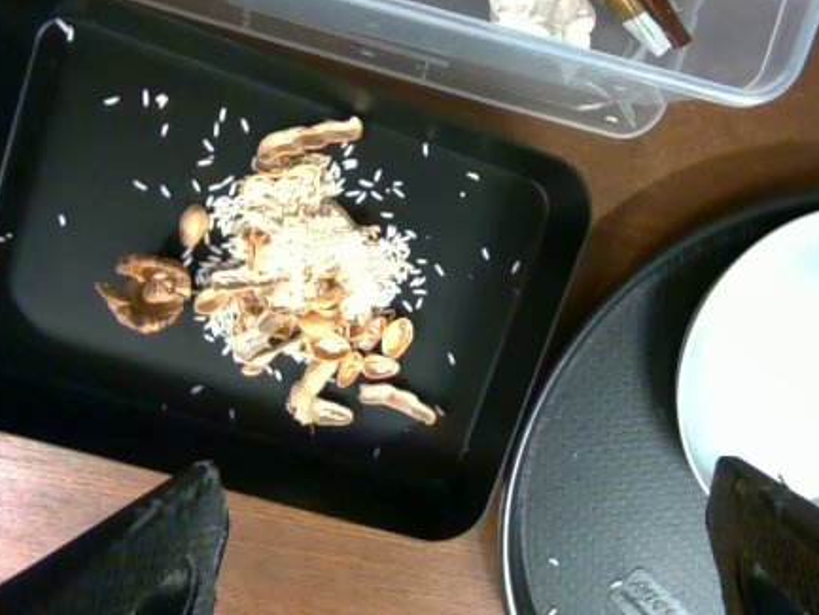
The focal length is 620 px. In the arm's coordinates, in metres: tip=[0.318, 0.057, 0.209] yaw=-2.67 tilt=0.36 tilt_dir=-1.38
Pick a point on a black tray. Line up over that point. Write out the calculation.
Black tray: at (2, 349)
Spot straight below the gripper: (425, 294)
Error right in the picture ≈ -0.202 m
Error up in the picture ≈ -0.025 m
Picture right, in the arm's axes = (cos(yaw), sin(yaw)) = (cos(-2.67), sin(-2.67)) = (-0.891, -0.454)
Picture up, in the arm's axes = (-sin(yaw), cos(yaw)) = (0.454, -0.891)
Move = error right × picture right + error up × picture up = -0.202 × (-0.891, -0.454) + (-0.025) × (0.454, -0.891) = (0.169, 0.114) m
New position = tip + move = (0.318, 0.057) + (0.169, 0.114) = (0.487, 0.171) m
Length of the move = √(0.169² + 0.114²) = 0.204 m
Lined up already (within 0.02 m)? 0.204 ≥ 0.02, so no
